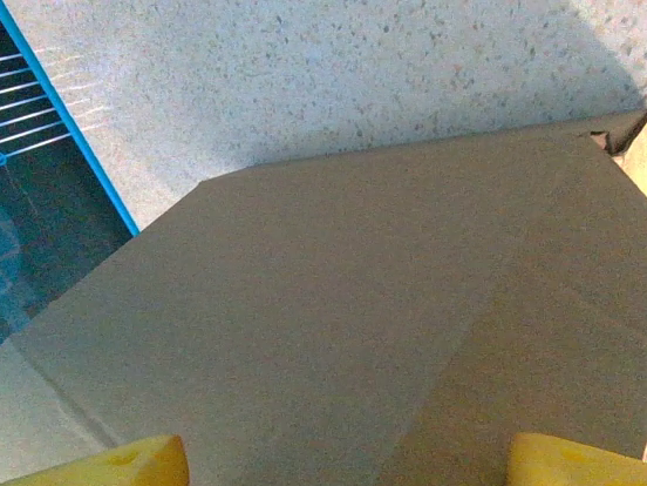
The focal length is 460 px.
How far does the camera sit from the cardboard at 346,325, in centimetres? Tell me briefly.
13.5 cm or so.
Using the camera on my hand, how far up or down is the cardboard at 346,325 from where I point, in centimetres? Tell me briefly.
You need 0.2 cm up.
